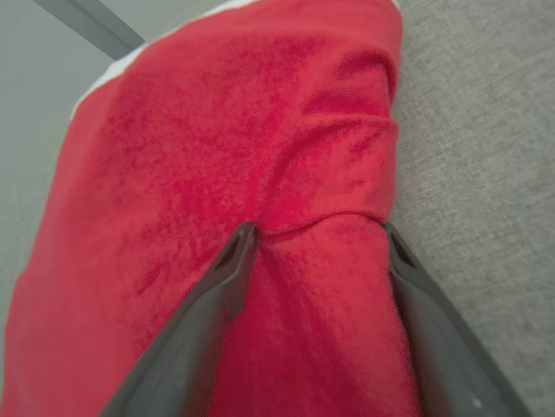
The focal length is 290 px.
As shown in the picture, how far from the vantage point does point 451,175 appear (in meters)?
0.095

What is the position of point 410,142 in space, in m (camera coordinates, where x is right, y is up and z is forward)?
(0.050, 0.025, 0.105)

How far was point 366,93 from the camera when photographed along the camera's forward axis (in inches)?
3.91

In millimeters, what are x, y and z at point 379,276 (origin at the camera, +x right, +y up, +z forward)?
(29, -19, 80)

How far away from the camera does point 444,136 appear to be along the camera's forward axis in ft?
0.328

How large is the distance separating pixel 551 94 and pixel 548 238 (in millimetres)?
50

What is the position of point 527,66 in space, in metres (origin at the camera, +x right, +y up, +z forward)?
(0.090, 0.051, 0.094)

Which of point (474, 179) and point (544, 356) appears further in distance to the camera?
point (474, 179)

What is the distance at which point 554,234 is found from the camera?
77mm

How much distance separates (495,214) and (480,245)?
11mm

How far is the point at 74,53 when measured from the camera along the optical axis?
545mm

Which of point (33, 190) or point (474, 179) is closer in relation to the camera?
point (474, 179)

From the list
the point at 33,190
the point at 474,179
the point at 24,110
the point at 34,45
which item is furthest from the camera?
the point at 24,110

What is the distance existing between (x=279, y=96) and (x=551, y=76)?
0.315 feet

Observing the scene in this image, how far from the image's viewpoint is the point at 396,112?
11.2 centimetres

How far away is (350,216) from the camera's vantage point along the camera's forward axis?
0.297 feet

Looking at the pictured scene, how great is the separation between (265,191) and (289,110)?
1.23 inches

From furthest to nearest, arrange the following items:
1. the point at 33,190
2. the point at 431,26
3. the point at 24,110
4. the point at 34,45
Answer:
the point at 24,110 > the point at 34,45 > the point at 33,190 > the point at 431,26

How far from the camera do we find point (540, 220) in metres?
0.079

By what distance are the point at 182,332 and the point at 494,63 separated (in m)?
0.135

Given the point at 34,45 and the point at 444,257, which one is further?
the point at 34,45

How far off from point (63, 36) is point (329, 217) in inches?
25.51

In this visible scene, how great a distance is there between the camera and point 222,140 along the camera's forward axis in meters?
0.116
